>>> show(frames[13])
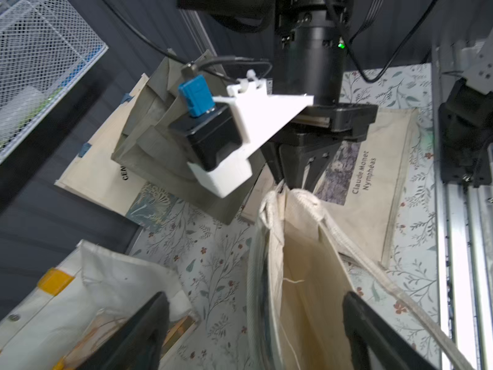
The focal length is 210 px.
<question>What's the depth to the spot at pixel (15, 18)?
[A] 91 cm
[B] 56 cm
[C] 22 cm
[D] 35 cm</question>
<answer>D</answer>
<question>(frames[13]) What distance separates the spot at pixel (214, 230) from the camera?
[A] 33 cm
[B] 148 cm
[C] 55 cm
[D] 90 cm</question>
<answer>C</answer>
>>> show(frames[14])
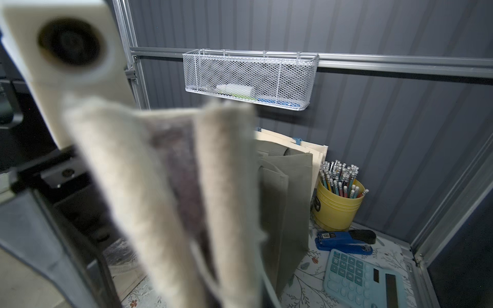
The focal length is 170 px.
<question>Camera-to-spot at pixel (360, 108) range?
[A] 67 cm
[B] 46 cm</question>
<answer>B</answer>
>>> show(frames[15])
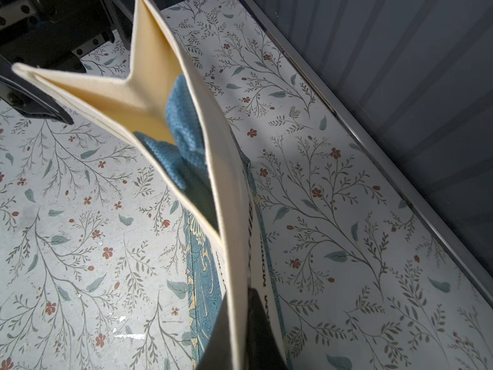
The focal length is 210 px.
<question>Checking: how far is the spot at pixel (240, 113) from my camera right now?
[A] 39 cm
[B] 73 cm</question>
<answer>A</answer>
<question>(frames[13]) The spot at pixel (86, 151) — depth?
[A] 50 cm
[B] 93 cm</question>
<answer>A</answer>
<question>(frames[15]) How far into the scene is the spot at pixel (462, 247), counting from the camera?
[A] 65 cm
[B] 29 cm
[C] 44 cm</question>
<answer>B</answer>
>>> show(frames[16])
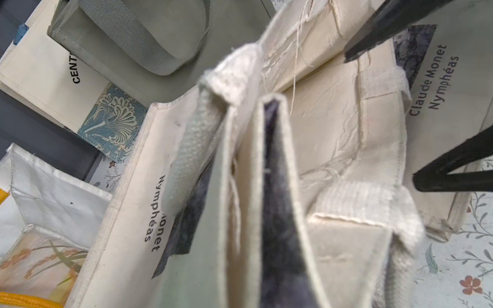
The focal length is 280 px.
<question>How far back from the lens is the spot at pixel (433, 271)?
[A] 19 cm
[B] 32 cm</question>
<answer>B</answer>
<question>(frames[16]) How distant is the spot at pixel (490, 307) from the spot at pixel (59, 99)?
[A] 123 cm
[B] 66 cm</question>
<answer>B</answer>
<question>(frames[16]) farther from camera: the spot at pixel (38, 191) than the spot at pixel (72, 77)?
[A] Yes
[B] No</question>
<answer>B</answer>
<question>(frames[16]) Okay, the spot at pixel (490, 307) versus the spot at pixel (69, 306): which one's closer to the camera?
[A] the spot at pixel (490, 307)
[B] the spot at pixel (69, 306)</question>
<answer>B</answer>
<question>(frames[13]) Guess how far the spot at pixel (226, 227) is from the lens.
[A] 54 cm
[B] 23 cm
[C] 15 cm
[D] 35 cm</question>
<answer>A</answer>
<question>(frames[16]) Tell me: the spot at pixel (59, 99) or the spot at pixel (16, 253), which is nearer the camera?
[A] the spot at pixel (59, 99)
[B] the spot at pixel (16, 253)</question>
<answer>B</answer>
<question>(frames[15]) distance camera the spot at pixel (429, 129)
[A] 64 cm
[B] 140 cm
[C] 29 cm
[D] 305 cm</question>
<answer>C</answer>
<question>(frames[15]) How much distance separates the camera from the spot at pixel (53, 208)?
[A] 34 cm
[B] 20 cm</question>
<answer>A</answer>
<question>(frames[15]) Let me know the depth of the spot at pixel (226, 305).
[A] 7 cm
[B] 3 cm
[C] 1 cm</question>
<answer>A</answer>
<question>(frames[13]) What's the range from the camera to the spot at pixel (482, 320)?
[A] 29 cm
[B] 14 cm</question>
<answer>A</answer>
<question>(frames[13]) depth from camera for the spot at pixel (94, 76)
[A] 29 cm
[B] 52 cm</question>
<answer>B</answer>
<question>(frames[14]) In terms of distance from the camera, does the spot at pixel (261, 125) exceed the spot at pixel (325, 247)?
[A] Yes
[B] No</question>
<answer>A</answer>
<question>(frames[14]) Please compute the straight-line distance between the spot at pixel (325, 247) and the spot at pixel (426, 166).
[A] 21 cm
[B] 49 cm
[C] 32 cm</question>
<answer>C</answer>
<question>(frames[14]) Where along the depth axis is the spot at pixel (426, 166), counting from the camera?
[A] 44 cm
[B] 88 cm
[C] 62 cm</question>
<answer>A</answer>
